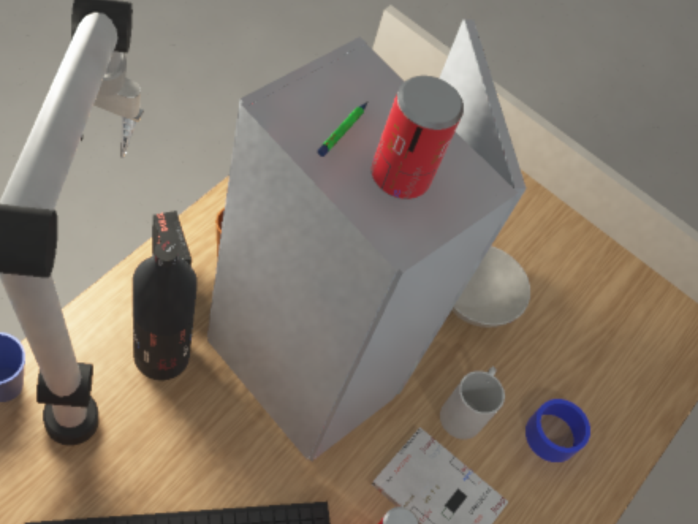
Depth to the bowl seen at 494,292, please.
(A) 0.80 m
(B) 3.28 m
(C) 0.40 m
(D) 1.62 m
D
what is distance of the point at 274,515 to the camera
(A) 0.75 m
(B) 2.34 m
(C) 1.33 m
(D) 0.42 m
C
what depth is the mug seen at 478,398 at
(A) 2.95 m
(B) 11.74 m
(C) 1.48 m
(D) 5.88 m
C
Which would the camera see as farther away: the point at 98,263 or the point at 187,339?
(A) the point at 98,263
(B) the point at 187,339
A
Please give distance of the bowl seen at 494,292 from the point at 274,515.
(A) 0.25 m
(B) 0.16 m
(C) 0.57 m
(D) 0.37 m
C
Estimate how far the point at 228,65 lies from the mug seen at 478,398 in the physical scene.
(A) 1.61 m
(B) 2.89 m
A
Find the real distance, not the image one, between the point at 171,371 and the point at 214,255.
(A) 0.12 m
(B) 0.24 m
B
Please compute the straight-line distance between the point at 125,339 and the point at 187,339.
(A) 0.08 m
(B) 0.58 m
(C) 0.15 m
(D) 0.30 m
C
